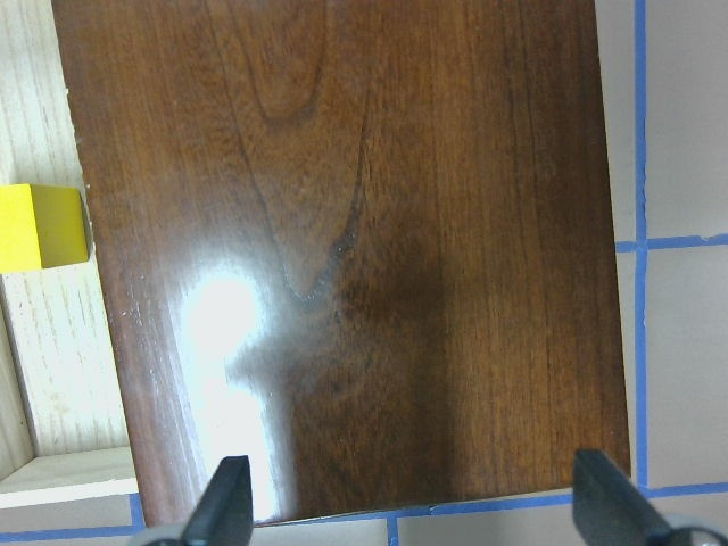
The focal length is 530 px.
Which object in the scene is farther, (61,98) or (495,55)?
(61,98)

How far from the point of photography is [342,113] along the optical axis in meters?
0.257

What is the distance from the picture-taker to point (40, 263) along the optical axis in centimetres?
30.0

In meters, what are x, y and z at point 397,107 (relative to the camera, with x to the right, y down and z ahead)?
(0.015, -0.082, 0.257)

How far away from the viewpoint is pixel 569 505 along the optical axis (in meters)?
0.504

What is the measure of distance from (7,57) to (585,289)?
0.381 meters

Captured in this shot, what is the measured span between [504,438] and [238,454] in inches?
5.53

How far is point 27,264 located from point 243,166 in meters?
0.146

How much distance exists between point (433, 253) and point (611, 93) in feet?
1.017

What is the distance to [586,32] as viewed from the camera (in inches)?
10.00

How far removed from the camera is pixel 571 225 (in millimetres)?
265

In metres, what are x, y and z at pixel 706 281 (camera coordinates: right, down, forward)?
(0.313, 0.006, 0.485)

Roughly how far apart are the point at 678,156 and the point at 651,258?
0.310ft

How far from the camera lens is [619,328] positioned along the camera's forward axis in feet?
0.895

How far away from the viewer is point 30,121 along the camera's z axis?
1.128 ft

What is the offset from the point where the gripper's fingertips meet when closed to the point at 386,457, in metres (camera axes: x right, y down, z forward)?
(-0.002, 0.039, 0.119)

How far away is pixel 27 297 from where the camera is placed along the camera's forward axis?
0.356 metres

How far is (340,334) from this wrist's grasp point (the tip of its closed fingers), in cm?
11.6

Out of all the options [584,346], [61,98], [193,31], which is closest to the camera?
[193,31]

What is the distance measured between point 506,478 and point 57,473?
282mm

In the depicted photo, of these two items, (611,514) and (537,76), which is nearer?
(611,514)

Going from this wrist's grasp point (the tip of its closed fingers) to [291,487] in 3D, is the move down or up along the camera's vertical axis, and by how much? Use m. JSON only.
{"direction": "down", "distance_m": 0.055}

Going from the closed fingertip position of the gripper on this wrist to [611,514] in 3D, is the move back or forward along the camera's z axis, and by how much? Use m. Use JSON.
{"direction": "back", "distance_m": 0.039}

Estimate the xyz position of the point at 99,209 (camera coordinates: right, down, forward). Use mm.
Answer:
(-132, -32, 261)

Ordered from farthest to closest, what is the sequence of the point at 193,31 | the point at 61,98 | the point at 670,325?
the point at 670,325, the point at 61,98, the point at 193,31

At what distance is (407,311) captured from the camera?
0.269 m

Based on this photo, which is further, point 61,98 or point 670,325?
point 670,325
